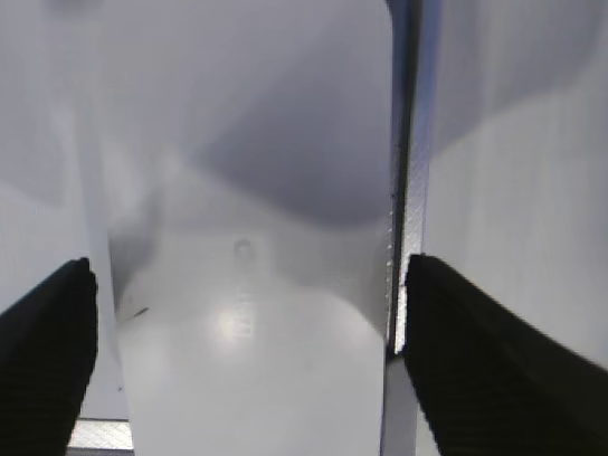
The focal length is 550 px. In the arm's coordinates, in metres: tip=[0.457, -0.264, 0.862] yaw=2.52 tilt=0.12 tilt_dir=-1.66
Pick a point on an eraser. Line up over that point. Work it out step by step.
Eraser: at (248, 209)
Going straight down, the gripper lands at: (248, 284)
Offset right in the image ≈ 0.000 m
Offset up in the image ≈ 0.019 m
Image right, in the arm's axes = (cos(yaw), sin(yaw)) = (cos(2.52), sin(2.52)) = (-0.813, 0.582)
Image up, in the arm's axes = (-sin(yaw), cos(yaw)) = (-0.582, -0.813)
Move = offset right × image right + offset up × image up = 0.000 × (-0.813, 0.582) + 0.019 × (-0.582, -0.813) = (-0.011, -0.015) m
New position = tip + move = (0.457, -0.264) + (-0.011, -0.015) = (0.446, -0.279) m
Length of the move = √((-0.011)² + (-0.015)²) = 0.019 m
Lined up to begin with (within 0.02 m)? 0.019 < 0.02, so yes
